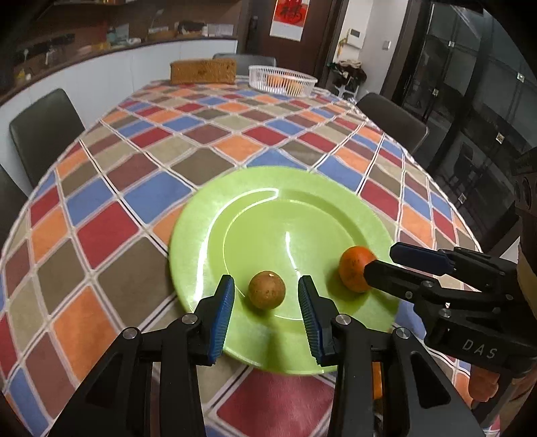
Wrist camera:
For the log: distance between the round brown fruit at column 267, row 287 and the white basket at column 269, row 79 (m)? 0.690 m.
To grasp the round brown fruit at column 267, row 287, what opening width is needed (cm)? 2.6 cm.
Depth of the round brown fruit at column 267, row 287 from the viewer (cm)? 13.8 cm.
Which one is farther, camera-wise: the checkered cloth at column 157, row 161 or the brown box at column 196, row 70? The brown box.
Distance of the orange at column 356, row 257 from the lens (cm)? 15.7 cm.
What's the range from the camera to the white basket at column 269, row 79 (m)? 0.565 m.
